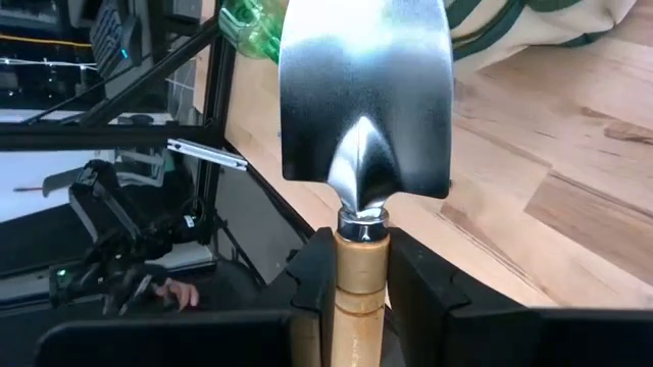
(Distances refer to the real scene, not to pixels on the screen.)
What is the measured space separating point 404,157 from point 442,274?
0.104 feet

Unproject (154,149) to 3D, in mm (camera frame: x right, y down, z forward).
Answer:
(-339, -66, 624)

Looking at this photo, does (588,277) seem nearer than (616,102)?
No

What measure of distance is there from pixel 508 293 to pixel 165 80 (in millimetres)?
611

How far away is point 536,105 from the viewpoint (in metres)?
0.258

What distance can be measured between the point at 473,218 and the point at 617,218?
10.3cm

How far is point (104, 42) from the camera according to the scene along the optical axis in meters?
1.054

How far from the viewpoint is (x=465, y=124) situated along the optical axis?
0.302 m

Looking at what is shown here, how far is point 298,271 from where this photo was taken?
7.3 cm

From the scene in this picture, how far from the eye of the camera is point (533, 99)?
0.259 meters

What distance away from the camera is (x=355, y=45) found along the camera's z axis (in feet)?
0.276

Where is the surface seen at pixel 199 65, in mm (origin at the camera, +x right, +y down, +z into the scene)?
(-298, -265, 734)

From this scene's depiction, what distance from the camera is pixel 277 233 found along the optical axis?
1.900ft

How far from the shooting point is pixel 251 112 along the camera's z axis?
0.597 meters

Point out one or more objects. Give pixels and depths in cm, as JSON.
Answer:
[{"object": "trowel", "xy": [364, 97], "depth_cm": 8.6}]

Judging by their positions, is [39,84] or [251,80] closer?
[251,80]

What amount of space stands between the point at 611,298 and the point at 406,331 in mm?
243

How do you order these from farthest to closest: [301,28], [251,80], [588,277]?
1. [251,80]
2. [588,277]
3. [301,28]
